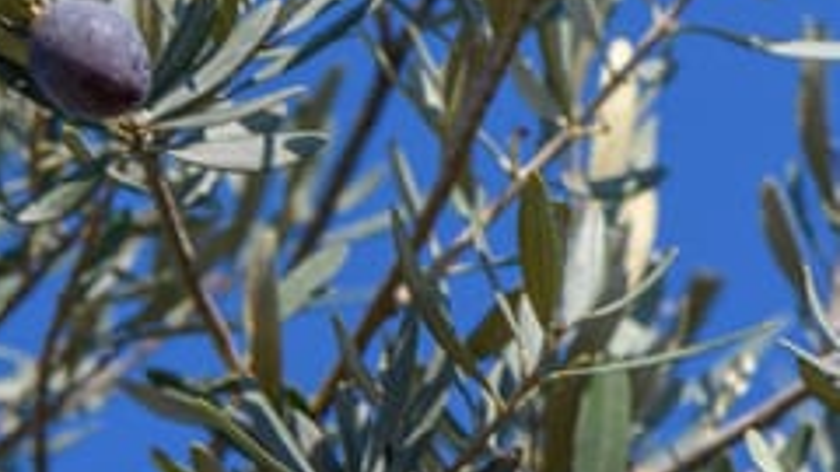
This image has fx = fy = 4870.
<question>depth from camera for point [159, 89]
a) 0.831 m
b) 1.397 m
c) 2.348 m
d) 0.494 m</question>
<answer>a) 0.831 m</answer>
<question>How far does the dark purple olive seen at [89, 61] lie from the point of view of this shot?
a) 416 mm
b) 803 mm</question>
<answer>b) 803 mm</answer>
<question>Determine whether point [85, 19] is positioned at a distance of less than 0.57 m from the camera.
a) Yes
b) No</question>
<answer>b) No</answer>
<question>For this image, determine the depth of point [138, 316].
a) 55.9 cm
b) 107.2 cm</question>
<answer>b) 107.2 cm</answer>
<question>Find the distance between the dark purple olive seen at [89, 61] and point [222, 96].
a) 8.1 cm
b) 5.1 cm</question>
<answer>b) 5.1 cm</answer>
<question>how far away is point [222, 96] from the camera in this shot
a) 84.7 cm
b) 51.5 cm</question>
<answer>a) 84.7 cm</answer>
